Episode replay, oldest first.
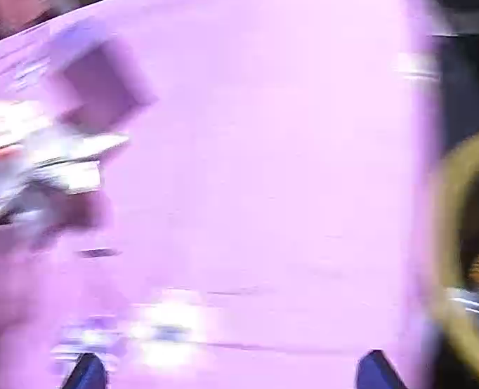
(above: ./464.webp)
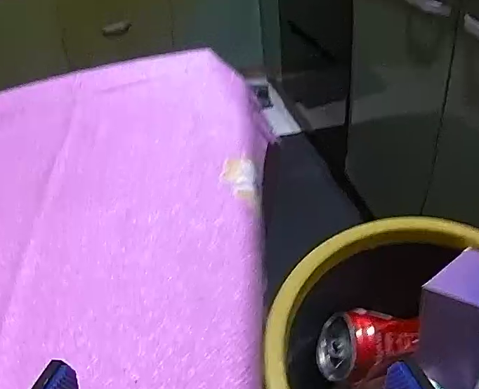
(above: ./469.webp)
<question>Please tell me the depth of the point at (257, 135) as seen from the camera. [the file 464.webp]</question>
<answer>30.6 cm.</answer>
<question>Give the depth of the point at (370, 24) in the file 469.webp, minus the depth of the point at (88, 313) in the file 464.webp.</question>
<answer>66.8 cm.</answer>
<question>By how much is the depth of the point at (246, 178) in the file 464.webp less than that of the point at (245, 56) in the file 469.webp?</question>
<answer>164.9 cm.</answer>
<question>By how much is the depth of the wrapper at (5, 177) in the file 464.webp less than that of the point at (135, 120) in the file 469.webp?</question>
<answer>9.4 cm.</answer>
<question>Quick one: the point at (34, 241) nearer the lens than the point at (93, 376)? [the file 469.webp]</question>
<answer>No.</answer>
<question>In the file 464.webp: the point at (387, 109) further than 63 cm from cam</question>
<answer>No.</answer>
